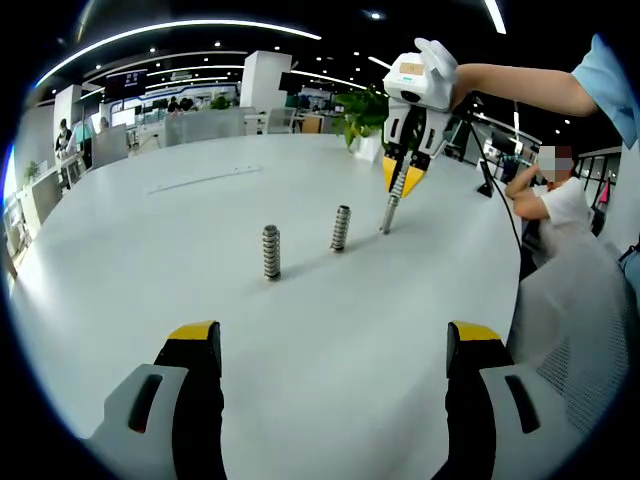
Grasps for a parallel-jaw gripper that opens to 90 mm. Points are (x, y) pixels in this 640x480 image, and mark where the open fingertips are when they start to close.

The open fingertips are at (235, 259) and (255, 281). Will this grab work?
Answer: No

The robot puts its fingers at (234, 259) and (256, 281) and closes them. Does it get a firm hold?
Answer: No

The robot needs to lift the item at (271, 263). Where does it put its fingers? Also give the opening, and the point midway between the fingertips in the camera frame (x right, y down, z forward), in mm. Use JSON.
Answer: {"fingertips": [[250, 261], [291, 251]], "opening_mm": 41, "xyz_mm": [-53, 21, 191]}

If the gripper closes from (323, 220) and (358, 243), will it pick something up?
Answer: Yes

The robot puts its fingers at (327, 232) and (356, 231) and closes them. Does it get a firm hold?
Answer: Yes

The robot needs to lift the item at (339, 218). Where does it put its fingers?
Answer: [[322, 233], [358, 229]]

